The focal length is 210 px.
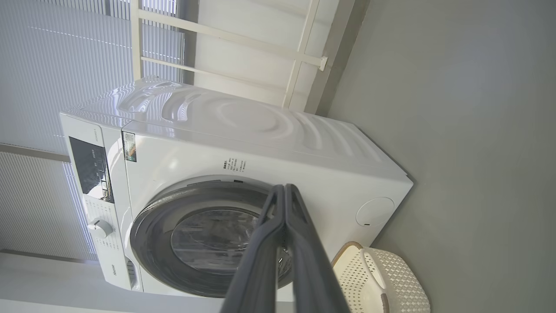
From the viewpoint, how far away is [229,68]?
108.8 centimetres

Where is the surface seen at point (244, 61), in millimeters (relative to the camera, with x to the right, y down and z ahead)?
(-171, -483, 1078)

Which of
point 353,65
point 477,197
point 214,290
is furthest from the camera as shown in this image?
point 353,65

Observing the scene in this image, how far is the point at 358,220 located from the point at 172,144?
48.2 centimetres

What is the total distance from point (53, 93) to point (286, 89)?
1317 mm

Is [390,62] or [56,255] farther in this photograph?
[56,255]

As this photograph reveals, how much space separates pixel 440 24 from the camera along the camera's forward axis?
52.4cm

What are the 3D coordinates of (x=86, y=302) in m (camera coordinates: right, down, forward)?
(-1.454, 1.112, 1.511)

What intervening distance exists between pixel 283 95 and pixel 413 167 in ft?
2.601

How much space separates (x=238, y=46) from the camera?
3.416 ft

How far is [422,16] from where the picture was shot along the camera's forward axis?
0.586 m

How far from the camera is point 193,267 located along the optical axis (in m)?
0.603

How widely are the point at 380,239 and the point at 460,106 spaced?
1.319ft

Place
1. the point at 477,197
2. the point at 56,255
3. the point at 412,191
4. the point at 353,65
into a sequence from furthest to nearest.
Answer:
the point at 56,255, the point at 353,65, the point at 412,191, the point at 477,197

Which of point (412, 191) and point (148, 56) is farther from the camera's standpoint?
point (148, 56)

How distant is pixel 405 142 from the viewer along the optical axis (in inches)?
23.15

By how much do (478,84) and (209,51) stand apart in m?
1.048

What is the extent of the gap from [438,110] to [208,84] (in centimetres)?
102.2

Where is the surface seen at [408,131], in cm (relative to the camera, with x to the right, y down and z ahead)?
(36.5, -6.8, 58.2)

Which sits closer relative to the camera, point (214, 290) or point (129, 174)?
point (129, 174)

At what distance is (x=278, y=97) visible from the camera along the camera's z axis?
1.175 m

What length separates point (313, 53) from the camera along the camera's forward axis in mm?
1143

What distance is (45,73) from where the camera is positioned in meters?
1.079
